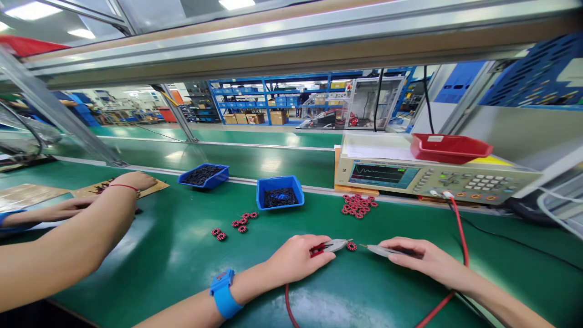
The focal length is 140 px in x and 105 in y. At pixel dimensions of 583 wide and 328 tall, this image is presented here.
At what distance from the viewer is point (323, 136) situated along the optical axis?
123.0 centimetres

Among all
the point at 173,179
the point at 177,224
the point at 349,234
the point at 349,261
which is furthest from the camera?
the point at 173,179

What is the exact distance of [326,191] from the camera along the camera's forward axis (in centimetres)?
45.9

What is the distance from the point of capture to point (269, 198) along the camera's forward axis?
0.428 metres

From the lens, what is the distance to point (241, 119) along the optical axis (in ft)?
16.911

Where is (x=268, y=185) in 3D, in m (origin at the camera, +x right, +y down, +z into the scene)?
(-0.083, 0.080, 0.456)

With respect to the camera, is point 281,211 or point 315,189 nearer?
point 281,211

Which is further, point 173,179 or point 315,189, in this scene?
point 173,179

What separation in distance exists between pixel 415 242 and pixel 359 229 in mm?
106

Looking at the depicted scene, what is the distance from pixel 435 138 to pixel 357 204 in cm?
32.9

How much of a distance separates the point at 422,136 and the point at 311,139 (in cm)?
95.5

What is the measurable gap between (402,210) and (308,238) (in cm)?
29.0

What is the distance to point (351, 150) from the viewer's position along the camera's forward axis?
0.434m

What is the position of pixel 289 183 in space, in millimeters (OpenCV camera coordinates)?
(-16, 73, 468)

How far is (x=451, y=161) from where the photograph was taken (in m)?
0.337

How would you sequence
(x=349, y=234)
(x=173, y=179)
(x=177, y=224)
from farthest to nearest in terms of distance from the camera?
(x=173, y=179), (x=177, y=224), (x=349, y=234)

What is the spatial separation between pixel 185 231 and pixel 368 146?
60.0 cm

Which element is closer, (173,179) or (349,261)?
(349,261)

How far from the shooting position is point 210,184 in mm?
475

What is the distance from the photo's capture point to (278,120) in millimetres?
4632

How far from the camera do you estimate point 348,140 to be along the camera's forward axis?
53.4cm

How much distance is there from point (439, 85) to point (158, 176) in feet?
5.671

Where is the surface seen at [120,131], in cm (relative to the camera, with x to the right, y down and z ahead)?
(-715.6, -192.1, 590.0)
